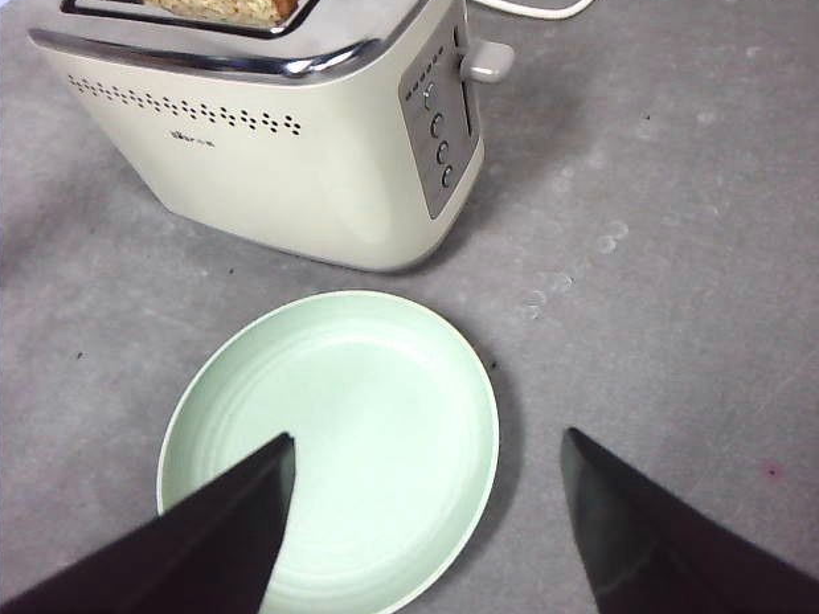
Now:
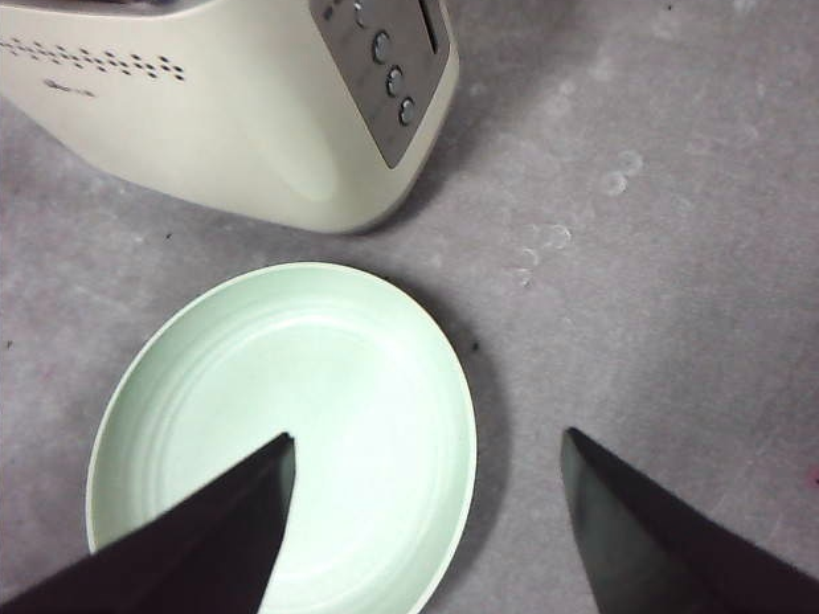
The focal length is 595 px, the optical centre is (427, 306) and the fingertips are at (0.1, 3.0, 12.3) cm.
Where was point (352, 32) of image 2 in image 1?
[421, 112]
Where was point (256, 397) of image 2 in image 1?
[305, 401]
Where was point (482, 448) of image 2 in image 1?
[501, 443]
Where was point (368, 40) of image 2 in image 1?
[429, 119]
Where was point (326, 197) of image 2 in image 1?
[378, 240]
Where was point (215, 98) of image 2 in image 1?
[317, 150]
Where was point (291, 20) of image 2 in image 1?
[385, 97]
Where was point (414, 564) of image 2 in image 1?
[439, 537]
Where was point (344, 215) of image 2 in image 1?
[390, 255]
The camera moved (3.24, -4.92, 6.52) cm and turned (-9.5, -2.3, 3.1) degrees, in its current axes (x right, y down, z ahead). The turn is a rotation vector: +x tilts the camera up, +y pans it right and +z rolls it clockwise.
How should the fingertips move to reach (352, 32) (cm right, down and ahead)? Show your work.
Match in image 1: (421, 112)
Lens distortion: small
With the camera's turn undone = (421, 112) rotated by (9.5, 2.3, -3.1) degrees = (431, -4)
Disparity in x = 431 - 352 = 79 px
Pixels from centre = 431 - 427 = 4 px
Depth = (focal length * move right - pixels from centre * move ahead) / disparity = (595 * 3.24 - 4 * 6.52) / 79 = (1927.8 - 26.08) / 79 = 1901.72 / 79 = 24.1 cm
Right of the camera = (x - centre x) * depth / focal length = (352 - 427) * 24.1 / 595 = -3.0 cm
Down from the camera = (y - centre y) * depth / focal length = (32 - 306) * 24.1 / 595 = -11.1 cm
Offset = (right, down, depth) - fingertips = (-3.0, -11.1, 24.1) - (0.1, 3.0, 12.3) = (-3.1, -14.1, 11.8) cm
Between the fingers? no
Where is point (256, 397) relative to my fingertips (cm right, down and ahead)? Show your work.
Match in image 1: (305, 401)
Lens distortion: small
With the camera's turn undone = (305, 401) rotated by (9.5, 2.3, -3.1) degrees = (334, 307)
Disparity in y = 307 - 397 = -90 px
Pixels from centre = 307 - 306 = 1 px
Depth = (focal length * move down - pixels from centre * move ahead) / disparity = (595 * (-4.92) - 1 * 6.52) / (-90) = (-2927.4 - 6.52) / (-90) = -2933.92 / (-90) = 32.6 cm
Right of the camera = (x - centre x) * depth / focal length = (256 - 427) * 32.6 / 595 = -9.4 cm
Down from the camera = (y - centre y) * depth / focal length = (397 - 306) * 32.6 / 595 = 5.0 cm
Offset = (right, down, depth) - fingertips = (-9.4, 5.0, 32.6) - (0.1, 3.0, 12.3) = (-9.5, 2.0, 20.3) cm
Between the fingers? no
